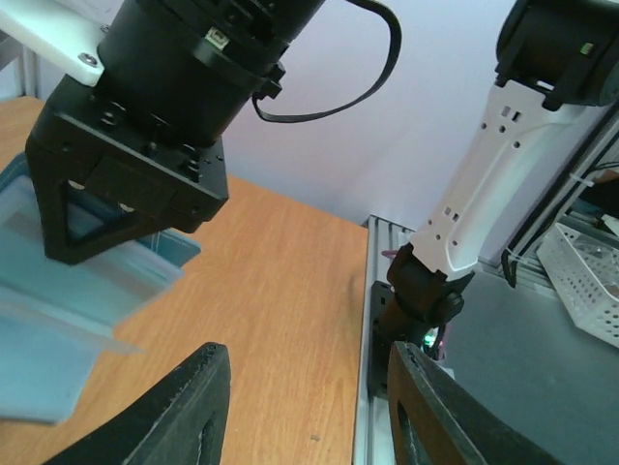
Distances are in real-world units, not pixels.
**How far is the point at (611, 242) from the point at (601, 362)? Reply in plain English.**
As the crow flies, the point at (611, 242) to the point at (601, 362) is 0.606m.

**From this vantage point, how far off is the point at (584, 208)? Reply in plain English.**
The camera is separated from the point at (584, 208) by 1.227m.

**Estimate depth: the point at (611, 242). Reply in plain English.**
The range from the camera to the point at (611, 242) is 1.053m.

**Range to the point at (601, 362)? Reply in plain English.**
The depth of the point at (601, 362) is 0.614m.

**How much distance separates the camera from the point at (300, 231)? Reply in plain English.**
The distance between the camera and the point at (300, 231) comes out to 0.647m.

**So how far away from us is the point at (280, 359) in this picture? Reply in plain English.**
Seen from the camera, the point at (280, 359) lies at a depth of 0.429m.

